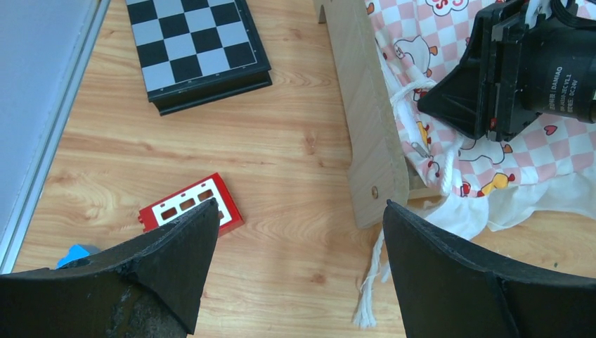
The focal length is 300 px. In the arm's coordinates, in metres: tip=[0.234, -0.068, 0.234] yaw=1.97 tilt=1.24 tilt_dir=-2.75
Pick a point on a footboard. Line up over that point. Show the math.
Footboard: at (384, 179)
Where the gripper would land: (292, 251)
Gap right in the picture ≈ 0.077 m
Gap up in the picture ≈ 0.050 m
Picture right, in the arm's axes = (cos(yaw), sin(yaw)) = (cos(1.97), sin(1.97)) = (-0.389, 0.921)
Picture up, in the arm's axes = (-sin(yaw), cos(yaw)) = (-0.921, -0.389)
Move = gap right * picture right + gap up * picture up = 0.077 * (-0.389, 0.921) + 0.050 * (-0.921, -0.389) = (-0.076, 0.051) m
New position = tip + move = (0.234, -0.068) + (-0.076, 0.051) = (0.158, -0.017) m
Distance to move = sqrt((-0.076)^2 + 0.051^2) = 0.092 m
Already lined up (within 0.02 m)? 0.092 >= 0.02, so no
